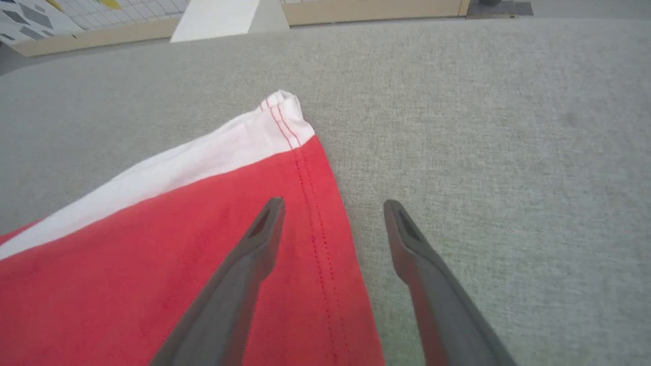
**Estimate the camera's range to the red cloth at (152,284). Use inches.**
About 5.1 inches from the camera.

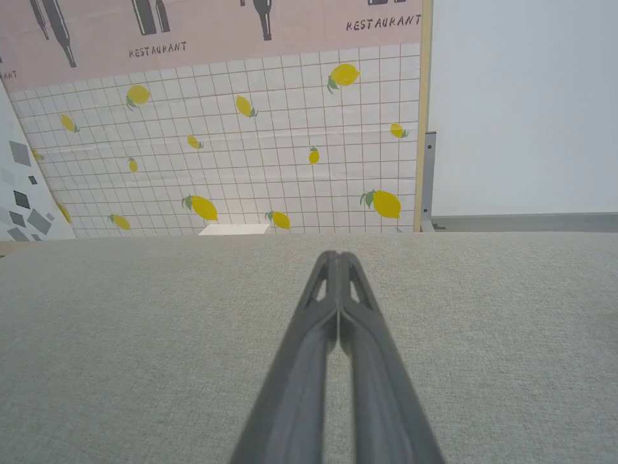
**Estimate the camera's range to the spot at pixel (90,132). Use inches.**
About 39.9 inches from the camera.

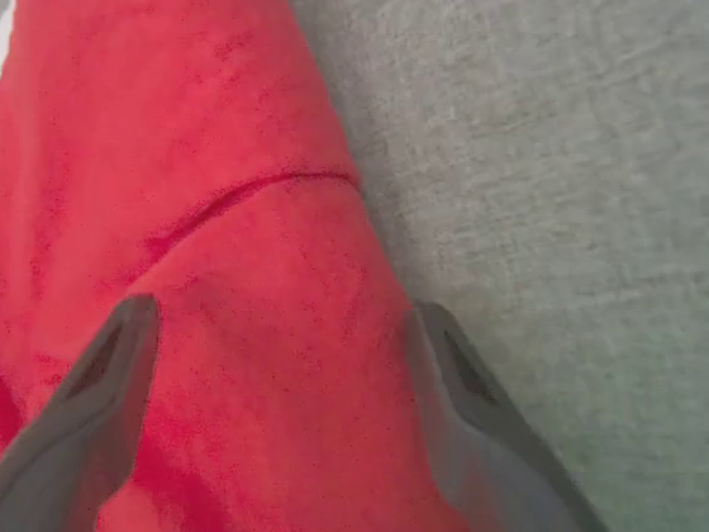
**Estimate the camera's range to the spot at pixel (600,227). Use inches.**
About 4.0 inches from the camera.

